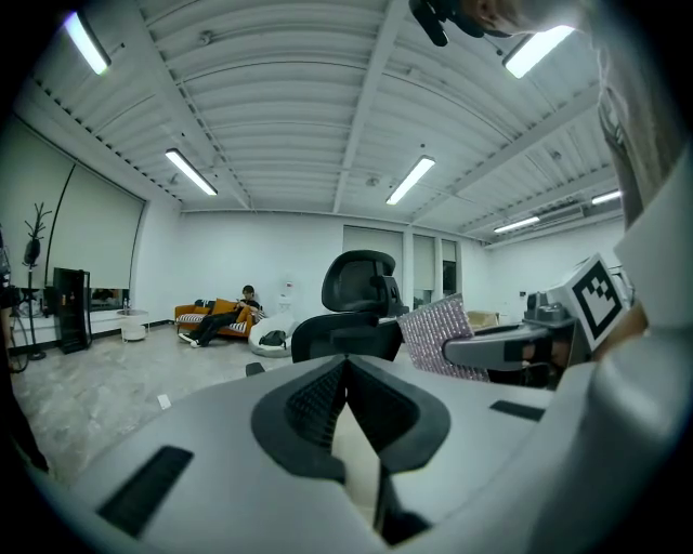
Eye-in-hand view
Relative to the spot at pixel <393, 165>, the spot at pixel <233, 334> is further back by 0.38m.
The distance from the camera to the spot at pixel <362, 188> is 2.83m.
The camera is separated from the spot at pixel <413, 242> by 4.22m.
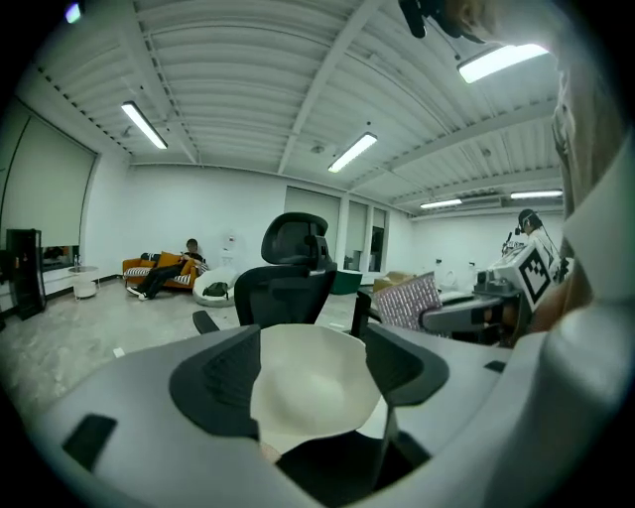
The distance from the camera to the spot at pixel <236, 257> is 3.15m.
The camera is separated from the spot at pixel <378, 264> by 5.08m.
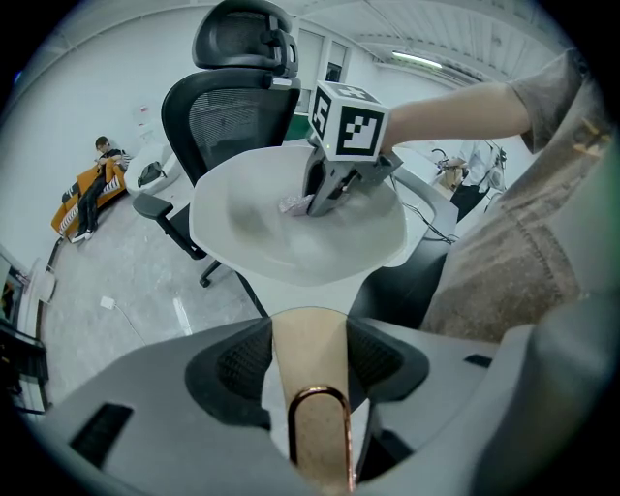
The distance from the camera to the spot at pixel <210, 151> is 0.25m.
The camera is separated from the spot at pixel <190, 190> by 1.50m.
